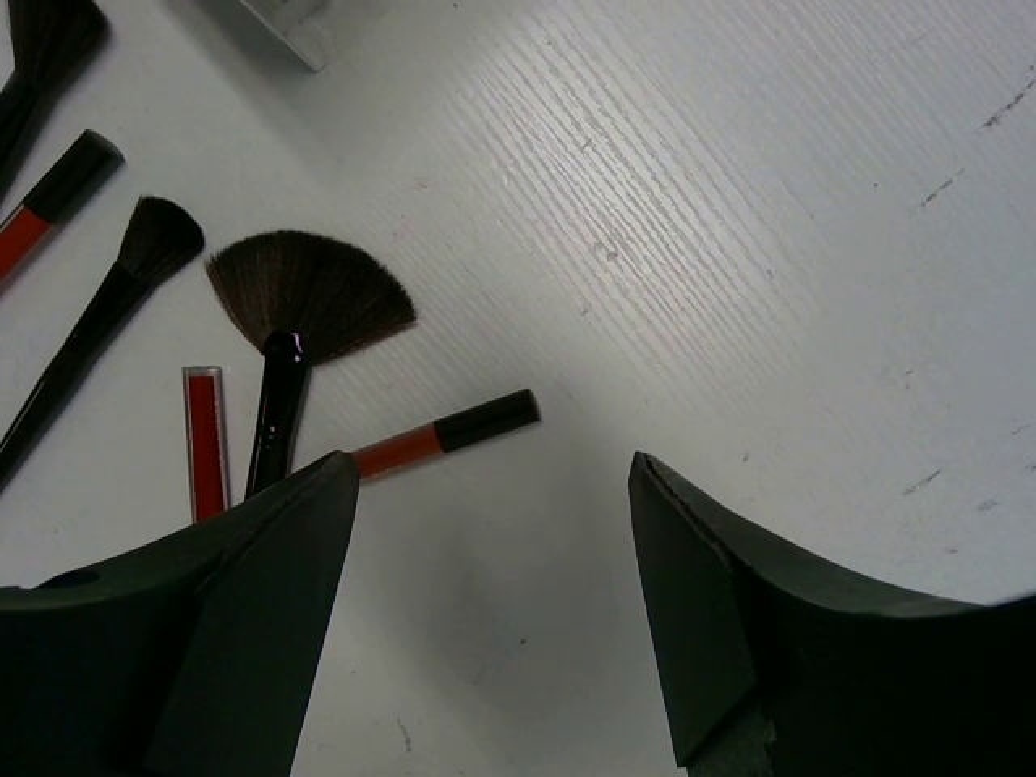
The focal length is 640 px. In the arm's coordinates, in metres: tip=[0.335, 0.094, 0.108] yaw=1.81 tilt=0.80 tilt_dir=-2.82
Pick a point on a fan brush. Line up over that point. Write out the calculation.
Fan brush: at (55, 33)
Spot straight below the gripper: (521, 422)
Gap right in the image ~ -0.175 m
Gap up in the image ~ 0.143 m
Image right, in the arm's axes = (cos(yaw), sin(yaw)) = (cos(1.81), sin(1.81)) = (-0.237, 0.972)
Image up, in the arm's axes = (-sin(yaw), cos(yaw)) = (-0.972, -0.237)
Move = gap right * image right + gap up * image up = -0.175 * (-0.237, 0.972) + 0.143 * (-0.972, -0.237) = (-0.098, -0.204) m
Goal = tip + move = (0.335, 0.094) + (-0.098, -0.204) = (0.237, -0.110) m
Distance to move = sqrt((-0.098)**2 + (-0.204)**2) = 0.226 m
Lined up to begin with (within 0.02 m)? 0.226 >= 0.02, so no
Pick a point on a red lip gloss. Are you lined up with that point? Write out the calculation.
Red lip gloss: at (91, 157)
Spot straight below the gripper: (521, 422)
Gap right in the image ~ -0.165 m
Gap up in the image ~ 0.098 m
Image right, in the arm's axes = (cos(yaw), sin(yaw)) = (cos(1.81), sin(1.81)) = (-0.237, 0.972)
Image up, in the arm's axes = (-sin(yaw), cos(yaw)) = (-0.972, -0.237)
Move = gap right * image right + gap up * image up = -0.165 * (-0.237, 0.972) + 0.098 * (-0.972, -0.237) = (-0.056, -0.184) m
Goal = tip + move = (0.335, 0.094) + (-0.056, -0.184) = (0.279, -0.090) m
Distance to move = sqrt((-0.056)**2 + (-0.184)**2) = 0.192 m
Lined up (within 0.02 m)? 0.192 >= 0.02, so no
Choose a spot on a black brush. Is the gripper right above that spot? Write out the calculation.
Black brush: at (311, 298)
Spot straight below the gripper: (521, 422)
Gap right in the image ~ -0.080 m
Gap up in the image ~ 0.045 m
Image right, in the arm's axes = (cos(yaw), sin(yaw)) = (cos(1.81), sin(1.81)) = (-0.237, 0.972)
Image up, in the arm's axes = (-sin(yaw), cos(yaw)) = (-0.972, -0.237)
Move = gap right * image right + gap up * image up = -0.080 * (-0.237, 0.972) + 0.045 * (-0.972, -0.237) = (-0.025, -0.088) m
Goal = tip + move = (0.335, 0.094) + (-0.025, -0.088) = (0.310, 0.006) m
Distance to move = sqrt((-0.025)**2 + (-0.088)**2) = 0.091 m
Lined up (within 0.02 m)? 0.091 >= 0.02, so no
